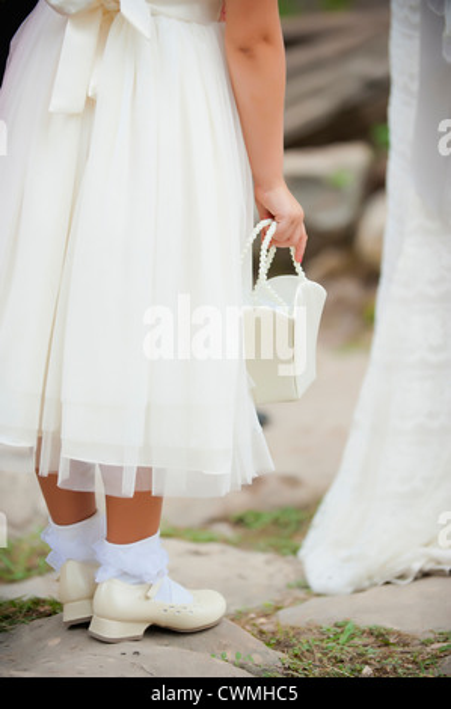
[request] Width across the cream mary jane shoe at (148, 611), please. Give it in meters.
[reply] 0.072 meters.
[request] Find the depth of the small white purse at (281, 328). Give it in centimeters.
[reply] 151.9 centimeters.
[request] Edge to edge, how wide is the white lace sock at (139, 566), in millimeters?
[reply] 75 millimeters.
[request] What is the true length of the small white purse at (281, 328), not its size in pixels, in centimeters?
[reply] 22.6 centimeters.
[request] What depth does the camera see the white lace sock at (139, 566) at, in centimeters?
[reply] 158.3 centimeters.
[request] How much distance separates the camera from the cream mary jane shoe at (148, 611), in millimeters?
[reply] 1604 millimeters.
